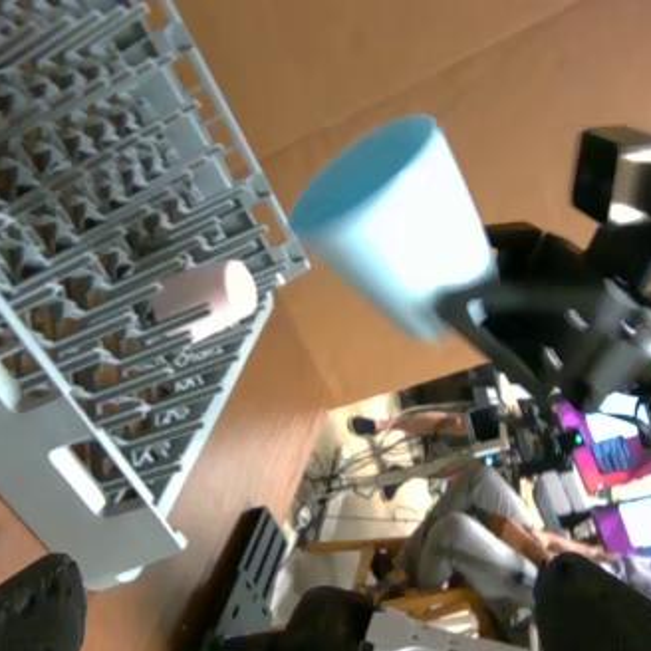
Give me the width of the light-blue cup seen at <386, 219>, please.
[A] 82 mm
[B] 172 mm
[A] 82 mm
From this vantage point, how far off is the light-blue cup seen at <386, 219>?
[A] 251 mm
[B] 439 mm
[A] 251 mm
